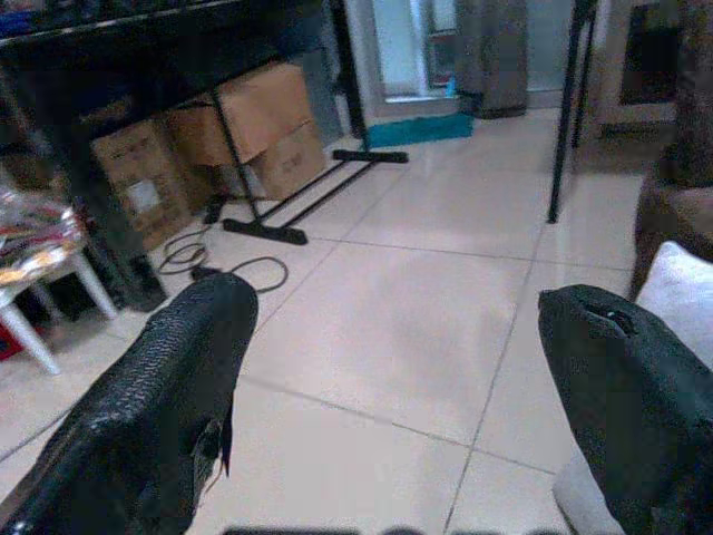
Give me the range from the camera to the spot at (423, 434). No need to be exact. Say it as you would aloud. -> Eight hundred fourteen millimetres.
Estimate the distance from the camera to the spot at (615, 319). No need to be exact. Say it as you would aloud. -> Seventy-six millimetres.
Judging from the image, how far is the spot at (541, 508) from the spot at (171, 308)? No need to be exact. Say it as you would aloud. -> Seven hundred fifty-seven millimetres.
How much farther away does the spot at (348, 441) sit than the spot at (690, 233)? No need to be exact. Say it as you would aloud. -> Two hundred fifty-seven millimetres.
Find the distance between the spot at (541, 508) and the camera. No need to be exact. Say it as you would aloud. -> Six hundred seventy-six millimetres.
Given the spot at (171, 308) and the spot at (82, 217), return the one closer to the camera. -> The spot at (171, 308).
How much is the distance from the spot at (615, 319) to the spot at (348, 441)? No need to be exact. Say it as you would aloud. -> Eight hundred sixteen millimetres.
